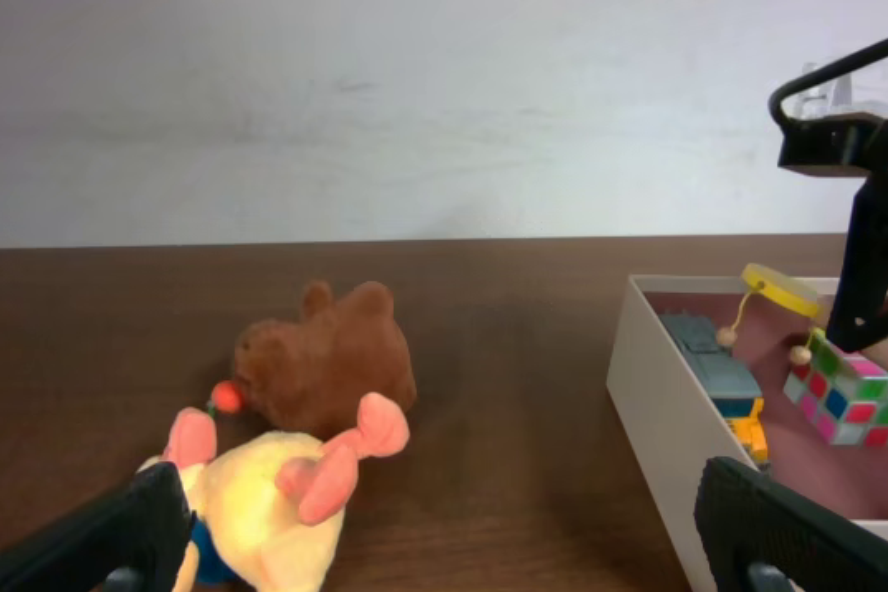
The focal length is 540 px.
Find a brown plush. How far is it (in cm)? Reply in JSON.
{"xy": [316, 362], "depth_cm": 32.4}
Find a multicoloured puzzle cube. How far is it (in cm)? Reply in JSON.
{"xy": [864, 407], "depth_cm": 33.1}
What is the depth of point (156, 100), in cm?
52.8
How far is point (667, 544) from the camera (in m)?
0.28
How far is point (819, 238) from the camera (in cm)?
66.0
